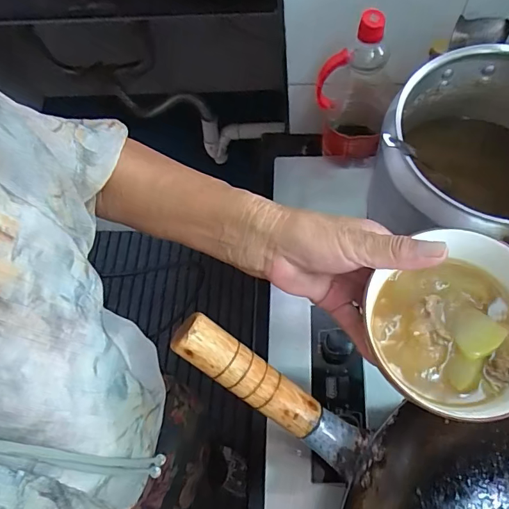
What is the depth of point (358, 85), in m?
0.615
